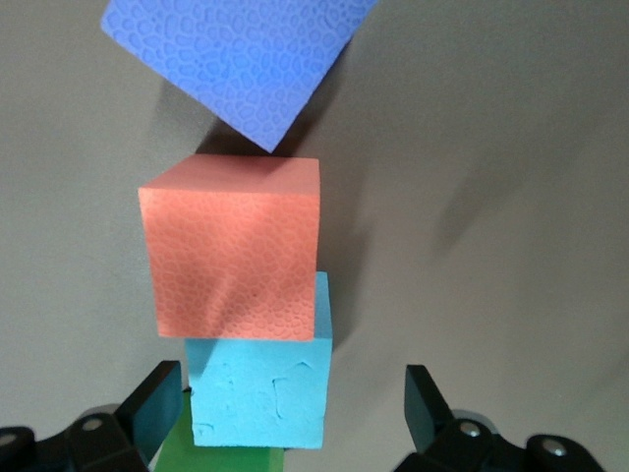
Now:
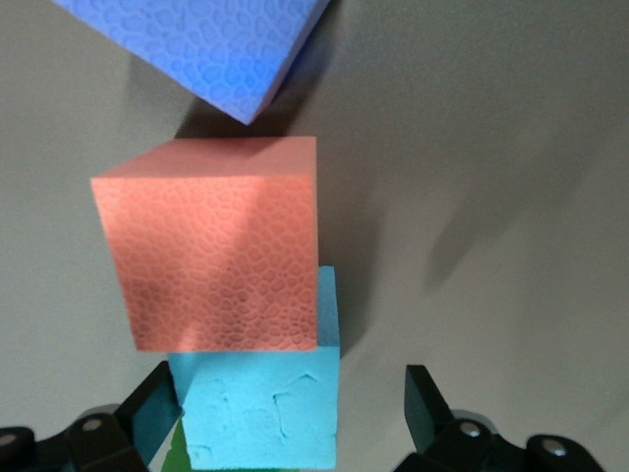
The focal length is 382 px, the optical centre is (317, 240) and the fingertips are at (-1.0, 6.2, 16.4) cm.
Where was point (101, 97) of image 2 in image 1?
[133, 114]
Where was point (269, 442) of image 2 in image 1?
[265, 422]
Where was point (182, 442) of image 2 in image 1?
[188, 421]
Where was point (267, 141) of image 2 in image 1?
[278, 161]
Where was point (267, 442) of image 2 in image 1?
[264, 422]
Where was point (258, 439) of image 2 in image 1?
[256, 419]
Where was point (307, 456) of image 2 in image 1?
[297, 436]
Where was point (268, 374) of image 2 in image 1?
[270, 361]
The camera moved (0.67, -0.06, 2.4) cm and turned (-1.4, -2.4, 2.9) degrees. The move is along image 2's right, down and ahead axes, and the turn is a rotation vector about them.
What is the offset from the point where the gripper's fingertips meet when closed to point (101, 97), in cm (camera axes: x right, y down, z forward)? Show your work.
Same point in image 1: (133, 114)
Lens distortion: small
Without the rotation = (133, 114) rotated by (1.4, 2.4, -2.9) degrees = (145, 115)
Shift in x = 145 - 101 = 44 px
Pixels from centre = 145 - 317 = -172 px
Depth = (focal length × move right - pixels from centre × move ahead) / shift = (382 × 0.67 - (-172) × 2.4) / 44 = (255.94 - (-412.8)) / 44 = 668.74 / 44 = 15.2 cm
Right of the camera = (x - centre x) × depth / focal length = (101 - 317) × 15.2 / 382 = -8.6 cm
Down from the camera = (y - centre y) × depth / focal length = (97 - 240) × 15.2 / 382 = -5.7 cm
Offset = (right, down, depth) - fingertips = (-8.6, -5.7, 15.2) - (-1.0, 6.2, 16.4) = (-7.6, -11.9, -1.2) cm
Between the fingers? no
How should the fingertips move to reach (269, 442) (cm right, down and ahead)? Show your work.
Same point in image 1: (265, 422)
Lens distortion: small
Without the rotation = (265, 422) rotated by (1.4, 2.4, -2.9) degrees = (291, 412)
Shift in y = 412 - 442 = -30 px
Pixels from centre = 412 - 240 = 172 px
Depth = (focal length × move down - pixels from centre × move ahead) / shift = (382 × (-0.06) - 172 × 2.4) / (-30) = (-22.92 - 412.8) / (-30) = -435.72 / (-30) = 14.5 cm
Right of the camera = (x - centre x) × depth / focal length = (269 - 317) × 14.5 / 382 = -1.8 cm
Down from the camera = (y - centre y) × depth / focal length = (442 - 240) × 14.5 / 382 = 7.7 cm
Offset = (right, down, depth) - fingertips = (-1.8, 7.7, 14.5) - (-1.0, 6.2, 16.4) = (-0.8, 1.5, -1.9) cm
Between the fingers? maybe
